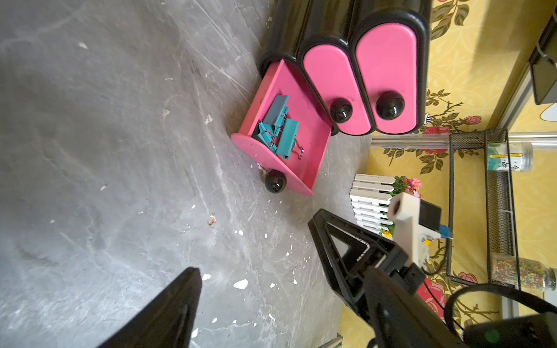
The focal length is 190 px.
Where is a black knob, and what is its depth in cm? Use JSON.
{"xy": [389, 106], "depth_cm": 20.8}
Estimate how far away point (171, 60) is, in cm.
17.4
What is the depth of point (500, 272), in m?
0.474
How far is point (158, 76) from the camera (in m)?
0.167
